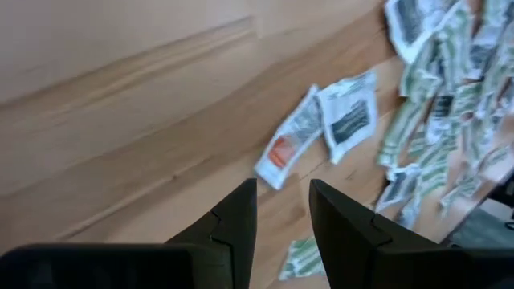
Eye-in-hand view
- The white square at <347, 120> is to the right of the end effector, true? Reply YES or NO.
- YES
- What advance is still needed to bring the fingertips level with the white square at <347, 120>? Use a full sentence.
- In the gripper's forward direction, the gap from the tips to the white square at <347, 120> measures 3.2 inches.
